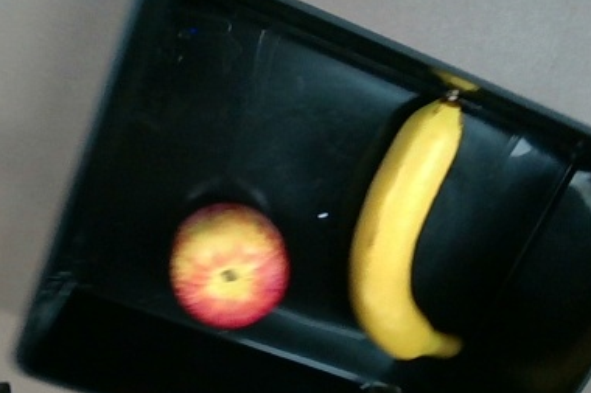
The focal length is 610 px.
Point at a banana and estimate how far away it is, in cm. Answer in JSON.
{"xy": [406, 182], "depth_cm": 37.9}
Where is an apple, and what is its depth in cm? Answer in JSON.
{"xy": [230, 269], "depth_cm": 36.0}
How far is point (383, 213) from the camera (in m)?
0.386
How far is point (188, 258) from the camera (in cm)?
36.1
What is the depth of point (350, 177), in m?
0.419
